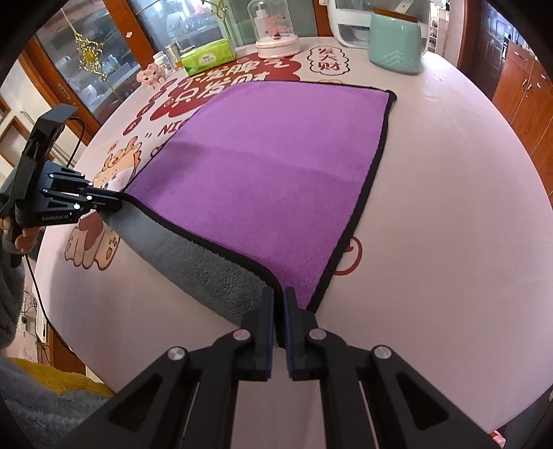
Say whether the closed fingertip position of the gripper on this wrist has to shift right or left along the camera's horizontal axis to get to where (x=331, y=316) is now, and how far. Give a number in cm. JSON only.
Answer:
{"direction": "right", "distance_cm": 3.9}

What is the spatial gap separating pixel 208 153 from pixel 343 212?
174 mm

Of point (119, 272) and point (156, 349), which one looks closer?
point (156, 349)

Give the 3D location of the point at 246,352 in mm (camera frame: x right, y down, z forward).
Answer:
(-11, 43, 70)

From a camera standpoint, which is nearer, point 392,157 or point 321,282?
point 321,282

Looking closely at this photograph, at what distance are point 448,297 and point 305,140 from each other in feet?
0.688

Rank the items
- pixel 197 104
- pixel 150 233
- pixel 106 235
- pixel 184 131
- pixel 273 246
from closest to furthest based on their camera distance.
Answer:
1. pixel 273 246
2. pixel 150 233
3. pixel 106 235
4. pixel 184 131
5. pixel 197 104

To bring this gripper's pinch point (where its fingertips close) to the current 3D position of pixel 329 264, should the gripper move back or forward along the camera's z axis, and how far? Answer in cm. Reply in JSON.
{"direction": "forward", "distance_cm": 2.8}

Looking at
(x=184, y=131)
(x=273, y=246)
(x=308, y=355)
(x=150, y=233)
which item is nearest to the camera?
(x=308, y=355)

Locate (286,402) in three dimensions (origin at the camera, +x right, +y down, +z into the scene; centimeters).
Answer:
(0.7, 12.4, 12.3)

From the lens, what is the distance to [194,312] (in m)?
0.166

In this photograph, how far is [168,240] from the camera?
18.8 centimetres

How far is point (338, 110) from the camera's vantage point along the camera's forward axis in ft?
0.742

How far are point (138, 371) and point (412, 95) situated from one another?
1.708 feet

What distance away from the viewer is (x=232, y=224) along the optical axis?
0.187 m

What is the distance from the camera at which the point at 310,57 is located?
334 mm

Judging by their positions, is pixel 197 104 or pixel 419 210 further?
pixel 197 104

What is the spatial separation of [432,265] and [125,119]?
719 mm

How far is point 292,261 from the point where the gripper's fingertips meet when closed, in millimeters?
40

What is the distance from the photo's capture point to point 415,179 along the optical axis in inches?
6.85

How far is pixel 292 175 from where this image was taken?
0.646ft

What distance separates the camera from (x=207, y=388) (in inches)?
1.86

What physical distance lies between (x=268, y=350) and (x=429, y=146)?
0.869 feet

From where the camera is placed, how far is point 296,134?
22.0 centimetres

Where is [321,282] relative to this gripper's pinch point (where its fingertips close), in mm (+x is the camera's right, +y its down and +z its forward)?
(32, -3, 23)

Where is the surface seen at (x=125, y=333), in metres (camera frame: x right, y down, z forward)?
(-0.165, 0.105, 0.168)
